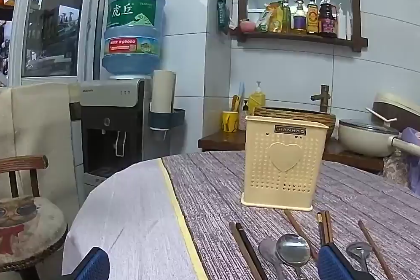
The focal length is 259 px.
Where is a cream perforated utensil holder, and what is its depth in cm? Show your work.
Location: (282, 164)
Edge pixels: (245, 159), (320, 166)
Size in pixels = sqrt((320 - 245)^2 + (166 - 159)^2) = 75 px
Actual size ≈ 13.0 cm
Distance = focal length * actual size / size in pixels = 259 * 13.0 / 75 = 44.9 cm
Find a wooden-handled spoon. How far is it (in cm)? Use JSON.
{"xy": [297, 263], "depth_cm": 28.6}
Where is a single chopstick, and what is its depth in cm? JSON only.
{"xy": [378, 255], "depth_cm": 29.7}
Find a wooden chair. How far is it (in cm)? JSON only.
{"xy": [14, 223], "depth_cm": 49.7}
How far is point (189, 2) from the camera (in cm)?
99.4
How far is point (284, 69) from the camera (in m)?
1.32
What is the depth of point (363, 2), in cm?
104.6
